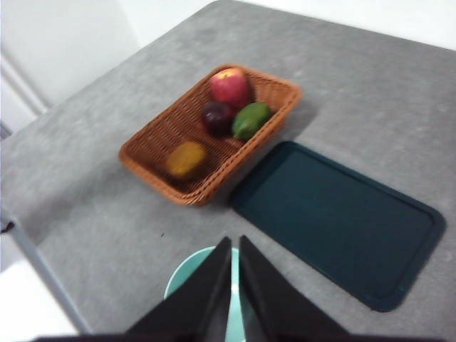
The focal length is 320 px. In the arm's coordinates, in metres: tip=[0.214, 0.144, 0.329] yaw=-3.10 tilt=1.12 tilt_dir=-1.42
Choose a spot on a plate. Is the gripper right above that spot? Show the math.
Plate: at (338, 217)
Spot straight below the gripper: below the picture
Offset right in the picture ≈ 0.086 m
Offset up in the picture ≈ 0.195 m
Picture right, in the arm's axes = (cos(yaw), sin(yaw)) = (cos(-3.10), sin(-3.10)) = (-0.999, -0.042)
Picture up, in the arm's axes = (-sin(yaw), cos(yaw)) = (0.042, -0.999)
Move = offset right × picture right + offset up × picture up = 0.086 × (-0.999, -0.042) + 0.195 × (0.042, -0.999) = (-0.078, -0.198) m
New position = tip + move = (0.214, 0.144) + (-0.078, -0.198) = (0.136, -0.054) m
Length of the move = √((-0.078)² + (-0.198)²) = 0.213 m
Lined up (within 0.02 m)? 0.213 ≥ 0.02, so no
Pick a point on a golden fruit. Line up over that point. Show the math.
Golden fruit: at (187, 159)
Spot straight below the gripper: below the picture
Offset right in the picture ≈ -0.128 m
Offset up in the picture ≈ 0.294 m
Picture right, in the arm's axes = (cos(yaw), sin(yaw)) = (cos(-3.10), sin(-3.10)) = (-0.999, -0.042)
Picture up, in the arm's axes = (-sin(yaw), cos(yaw)) = (0.042, -0.999)
Move = offset right × picture right + offset up × picture up = -0.128 × (-0.999, -0.042) + 0.294 × (0.042, -0.999) = (0.140, -0.288) m
New position = tip + move = (0.214, 0.144) + (0.140, -0.288) = (0.354, -0.144) m
Length of the move = √(0.140² + (-0.288)²) = 0.320 m
Lined up before the move (within 0.02 m)? 0.320 ≥ 0.02, so no
